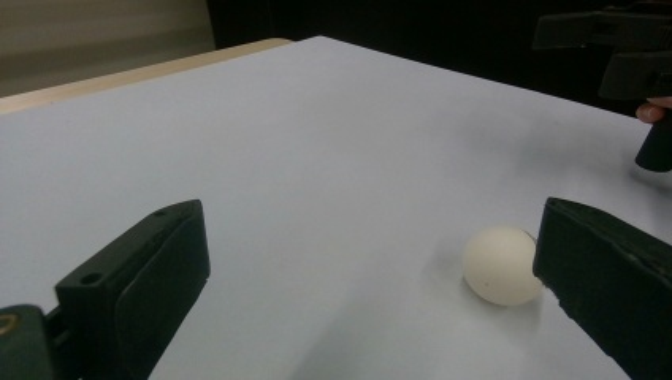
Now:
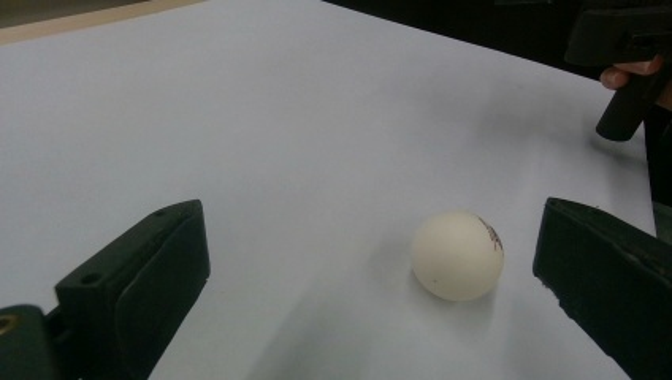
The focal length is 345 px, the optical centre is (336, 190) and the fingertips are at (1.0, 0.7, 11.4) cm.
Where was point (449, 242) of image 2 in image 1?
[499, 250]
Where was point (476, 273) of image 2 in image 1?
[524, 277]
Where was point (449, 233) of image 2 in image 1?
[498, 242]
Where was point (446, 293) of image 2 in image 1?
[496, 298]
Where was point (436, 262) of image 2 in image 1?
[487, 266]
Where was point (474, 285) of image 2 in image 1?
[523, 288]
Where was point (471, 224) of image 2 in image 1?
[518, 235]
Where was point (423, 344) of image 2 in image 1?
[476, 342]
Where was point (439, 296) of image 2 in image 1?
[490, 301]
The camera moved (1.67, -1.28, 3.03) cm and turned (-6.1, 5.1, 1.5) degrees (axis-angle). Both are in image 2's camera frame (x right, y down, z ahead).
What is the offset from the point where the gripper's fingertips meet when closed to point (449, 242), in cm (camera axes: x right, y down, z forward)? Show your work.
Same point in image 1: (499, 250)
Lens distortion: small
Corrected for the turn = (499, 250) rotated by (6.1, -5.1, -1.5) degrees = (462, 208)
Parallax in y = 208 - 242 = -34 px
Pixels from centre = 208 - 190 = 18 px
Depth = (focal length · move down - pixels from centre · move ahead) / parallax = (345 · (-1.28) - 18 · 3.03) / (-34) = (-441.6 - 54.54) / (-34) = -496.14 / (-34) = 14.6 cm
Right of the camera = (x - centre x) · depth / focal length = (449 - 336) · 14.6 / 345 = 4.8 cm
Down from the camera = (y - centre y) · depth / focal length = (242 - 190) · 14.6 / 345 = 2.2 cm
Offset = (right, down, depth) - fingertips = (4.8, 2.2, 14.6) - (1.0, 0.7, 11.4) = (3.8, 1.5, 3.2) cm
If I closed now, would that point be between the fingertips? no
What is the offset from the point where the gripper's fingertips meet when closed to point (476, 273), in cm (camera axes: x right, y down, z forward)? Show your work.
Same point in image 1: (524, 277)
Lens distortion: small
Corrected for the turn = (524, 277) rotated by (6.1, -5.1, -1.5) degrees = (484, 232)
Parallax in y = 232 - 273 = -41 px
Pixels from centre = 232 - 190 = 42 px
Depth = (focal length · move down - pixels from centre · move ahead) / parallax = (345 · (-1.28) - 42 · 3.03) / (-41) = (-441.6 - 127.26) / (-41) = -568.86 / (-41) = 13.9 cm
Right of the camera = (x - centre x) · depth / focal length = (476 - 336) · 13.9 / 345 = 5.6 cm
Down from the camera = (y - centre y) · depth / focal length = (273 - 190) · 13.9 / 345 = 3.3 cm
Offset = (right, down, depth) - fingertips = (5.6, 3.3, 13.9) - (1.0, 0.7, 11.4) = (4.6, 2.6, 2.5) cm
If I closed now, would that point be between the fingertips? no
